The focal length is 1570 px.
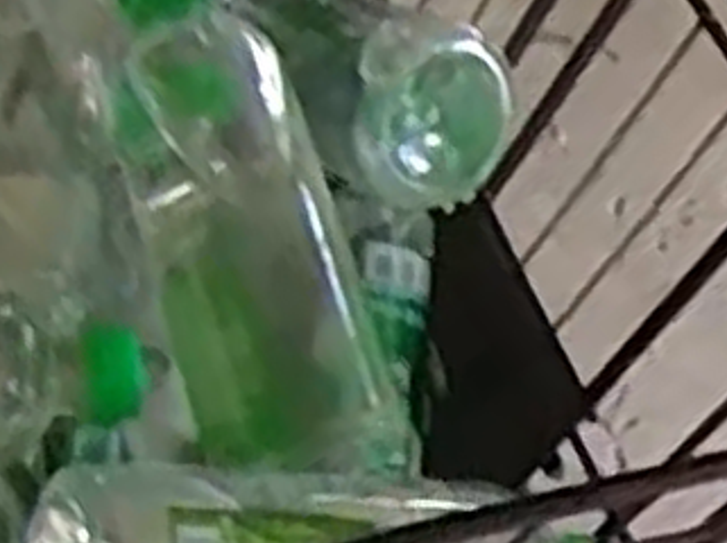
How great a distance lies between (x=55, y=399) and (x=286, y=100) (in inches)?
5.15

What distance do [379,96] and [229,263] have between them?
0.08 m

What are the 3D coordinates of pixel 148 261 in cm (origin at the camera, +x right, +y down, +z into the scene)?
(-7.9, -0.4, 57.4)

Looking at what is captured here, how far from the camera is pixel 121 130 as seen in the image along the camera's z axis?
567 mm

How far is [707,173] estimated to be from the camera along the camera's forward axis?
1.55 meters

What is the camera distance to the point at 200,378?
546 mm

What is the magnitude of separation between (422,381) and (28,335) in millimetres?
144

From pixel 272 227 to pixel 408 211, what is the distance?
5.7 cm

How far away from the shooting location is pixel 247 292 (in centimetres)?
55.7

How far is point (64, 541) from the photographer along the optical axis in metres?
0.45

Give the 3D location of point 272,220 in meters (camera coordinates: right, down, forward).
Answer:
(-0.031, -0.017, 0.535)

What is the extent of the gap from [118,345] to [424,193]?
0.402 ft

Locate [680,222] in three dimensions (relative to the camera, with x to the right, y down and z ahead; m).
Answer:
(0.308, -0.048, 1.581)

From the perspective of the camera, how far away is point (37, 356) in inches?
19.68

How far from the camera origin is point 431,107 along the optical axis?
1.788 ft

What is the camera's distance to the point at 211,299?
1.756 feet

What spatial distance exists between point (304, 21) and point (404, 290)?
0.380 feet

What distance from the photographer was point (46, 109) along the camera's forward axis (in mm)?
571
